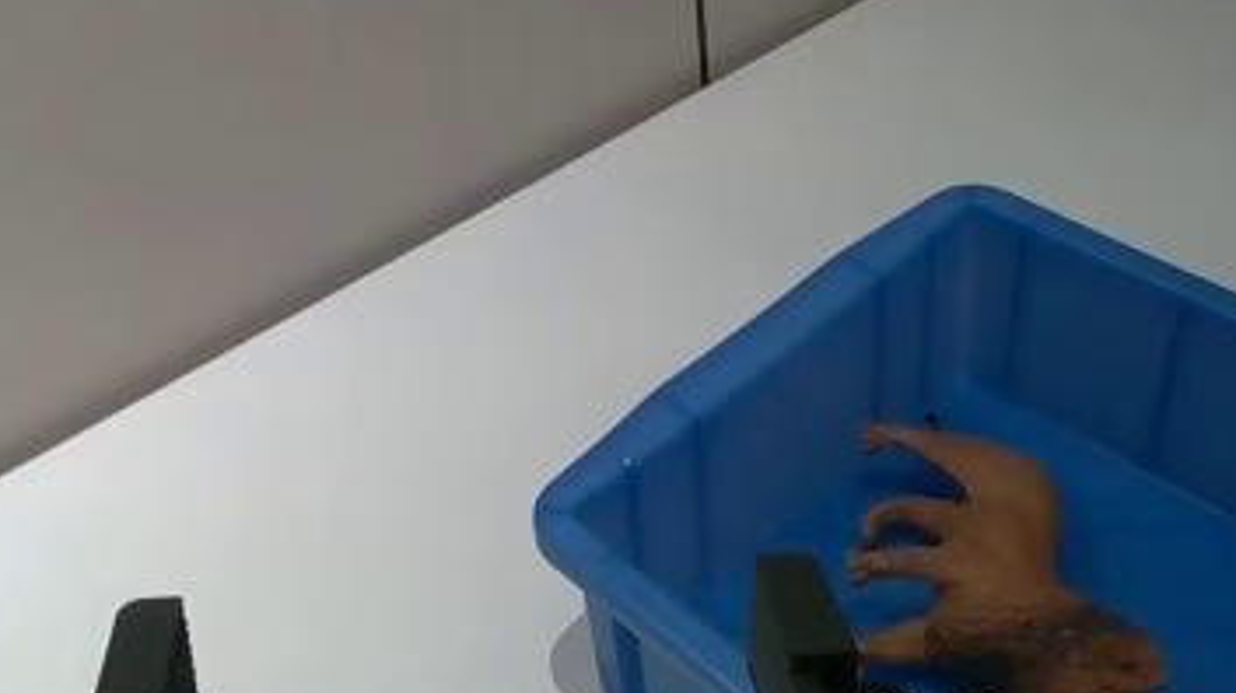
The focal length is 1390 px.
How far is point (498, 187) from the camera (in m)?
0.552
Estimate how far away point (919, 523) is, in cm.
36.6
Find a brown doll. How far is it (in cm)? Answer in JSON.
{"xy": [1076, 670], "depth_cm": 30.7}
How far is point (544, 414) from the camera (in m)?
0.446
